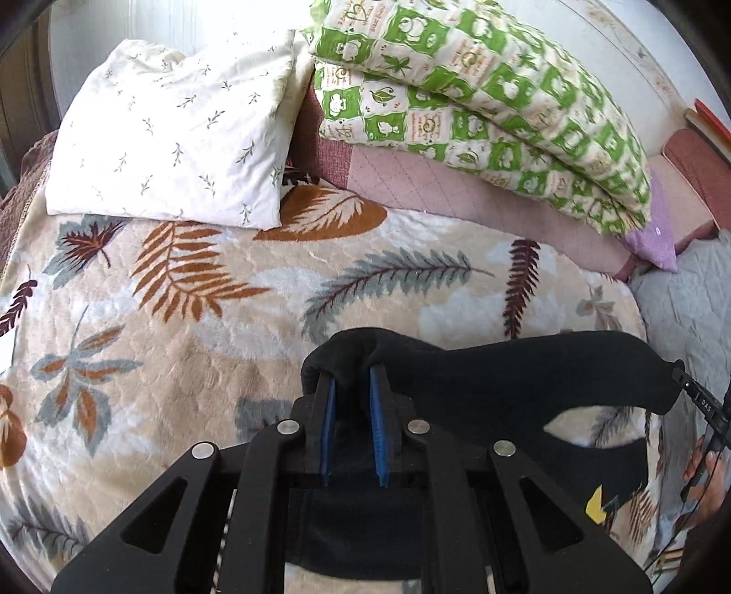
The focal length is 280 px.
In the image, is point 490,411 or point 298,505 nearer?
point 298,505

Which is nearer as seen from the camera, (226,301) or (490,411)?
(490,411)

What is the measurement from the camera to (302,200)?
328 millimetres

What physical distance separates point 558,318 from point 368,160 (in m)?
0.343

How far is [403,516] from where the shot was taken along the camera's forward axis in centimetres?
13.0

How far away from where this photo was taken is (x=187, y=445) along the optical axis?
0.172 meters

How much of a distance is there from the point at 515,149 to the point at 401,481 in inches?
13.09

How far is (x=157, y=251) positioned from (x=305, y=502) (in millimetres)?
286

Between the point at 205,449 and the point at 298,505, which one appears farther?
the point at 298,505

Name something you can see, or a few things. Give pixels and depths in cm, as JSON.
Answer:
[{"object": "plush leaf-print blanket", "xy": [183, 320], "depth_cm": 22.8}, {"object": "white sprigged pillow", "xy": [174, 133], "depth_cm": 21.1}, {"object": "folded green-and-cream quilt", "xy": [480, 105], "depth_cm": 18.7}, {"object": "pink quilted cover", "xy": [411, 183], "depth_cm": 35.5}]

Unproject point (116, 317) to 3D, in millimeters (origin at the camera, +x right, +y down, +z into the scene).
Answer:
(-236, 18, 210)

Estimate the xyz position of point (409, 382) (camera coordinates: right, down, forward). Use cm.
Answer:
(3.6, 5.1, 16.6)

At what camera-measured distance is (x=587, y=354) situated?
0.692 feet

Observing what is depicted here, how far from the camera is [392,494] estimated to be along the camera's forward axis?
5.39 inches

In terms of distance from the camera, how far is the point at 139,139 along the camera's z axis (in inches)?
7.89

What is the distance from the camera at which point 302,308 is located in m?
0.262

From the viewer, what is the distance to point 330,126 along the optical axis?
26.7 cm

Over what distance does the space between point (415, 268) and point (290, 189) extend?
17.9cm
